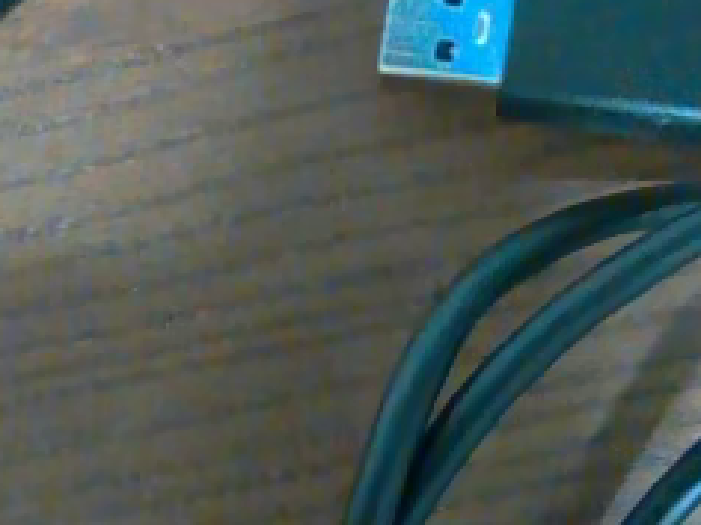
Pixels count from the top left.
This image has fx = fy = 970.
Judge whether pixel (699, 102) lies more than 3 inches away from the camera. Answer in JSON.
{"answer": true}

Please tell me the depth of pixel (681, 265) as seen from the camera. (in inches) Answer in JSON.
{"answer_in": 3.9}

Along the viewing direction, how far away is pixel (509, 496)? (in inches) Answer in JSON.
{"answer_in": 4.2}

